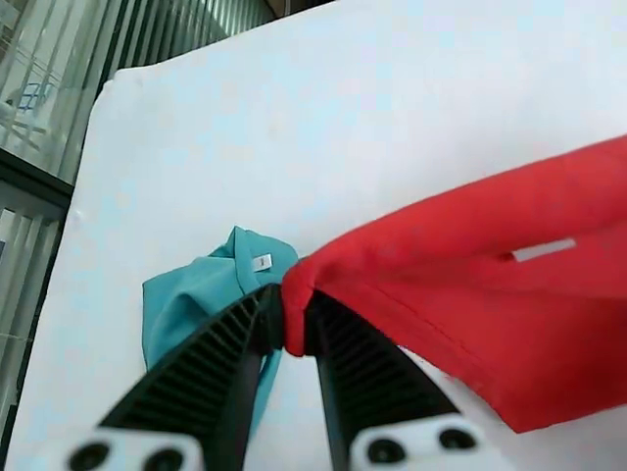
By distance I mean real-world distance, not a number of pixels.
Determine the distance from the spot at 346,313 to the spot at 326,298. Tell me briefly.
Straight line: 0.011 m.
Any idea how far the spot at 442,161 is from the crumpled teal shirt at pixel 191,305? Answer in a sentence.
They're about 0.243 m apart.
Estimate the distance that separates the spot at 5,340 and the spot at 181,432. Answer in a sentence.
I'd say 0.550 m.
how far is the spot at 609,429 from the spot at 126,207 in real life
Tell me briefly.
roughly 0.498 m
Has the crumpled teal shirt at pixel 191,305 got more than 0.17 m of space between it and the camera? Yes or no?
yes
